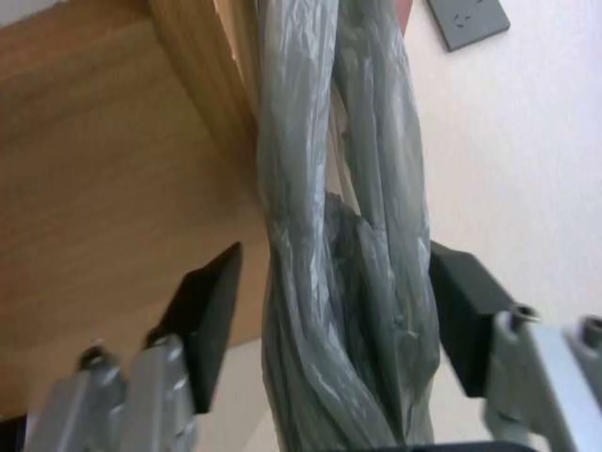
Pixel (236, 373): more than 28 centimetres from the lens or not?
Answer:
yes
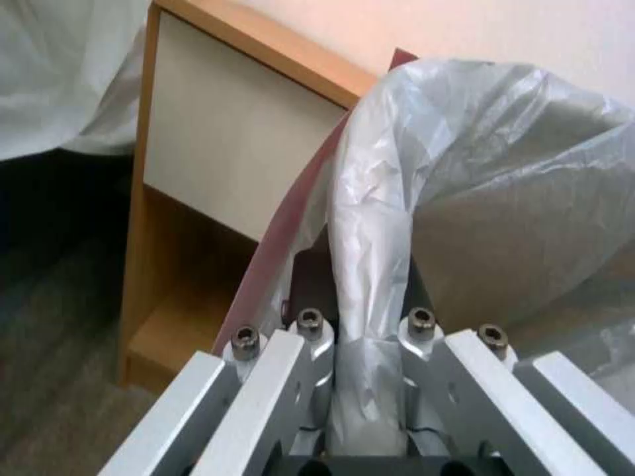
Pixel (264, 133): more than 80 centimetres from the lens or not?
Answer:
no
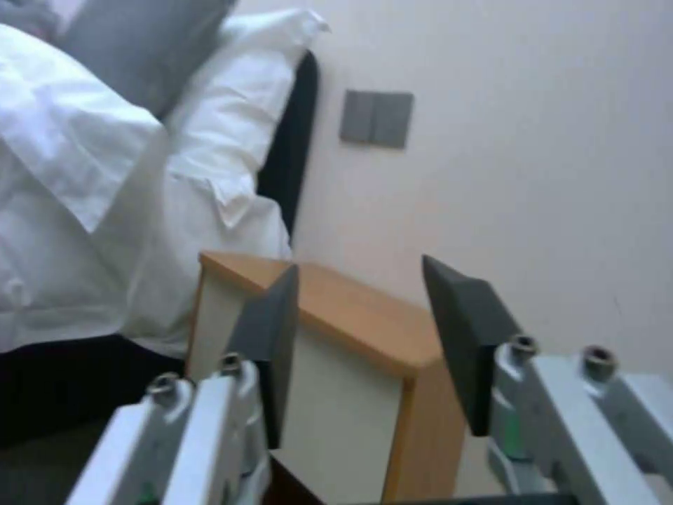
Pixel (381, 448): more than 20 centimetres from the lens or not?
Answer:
yes
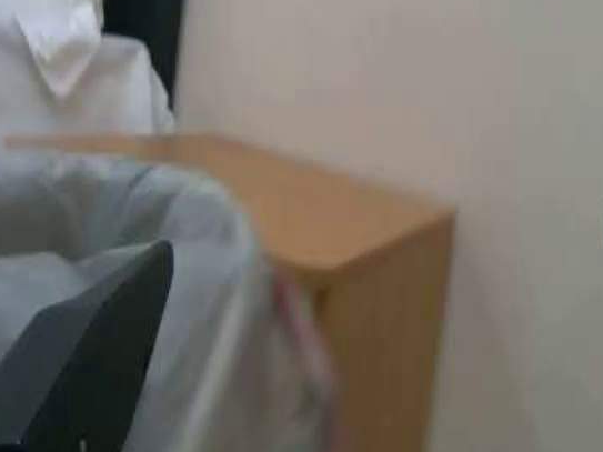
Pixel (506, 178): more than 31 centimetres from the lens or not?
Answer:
yes
